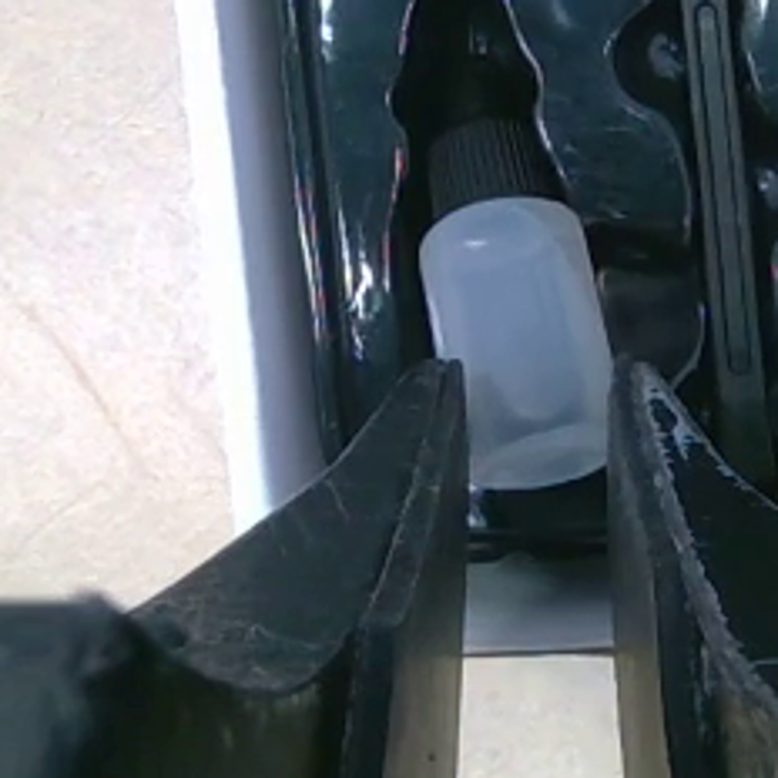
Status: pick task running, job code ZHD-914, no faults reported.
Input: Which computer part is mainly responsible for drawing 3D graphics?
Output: The graphics card (GPU)
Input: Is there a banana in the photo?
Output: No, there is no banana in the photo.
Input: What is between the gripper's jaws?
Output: A small translucent white bottle with a black cap is between the jaws.
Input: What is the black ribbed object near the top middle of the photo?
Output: It is the cap of a small plastic bottle.
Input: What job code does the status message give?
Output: ZHD-914
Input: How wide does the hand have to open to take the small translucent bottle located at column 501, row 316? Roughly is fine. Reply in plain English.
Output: The breadth of the small translucent bottle located at column 501, row 316 is about 0.02m.
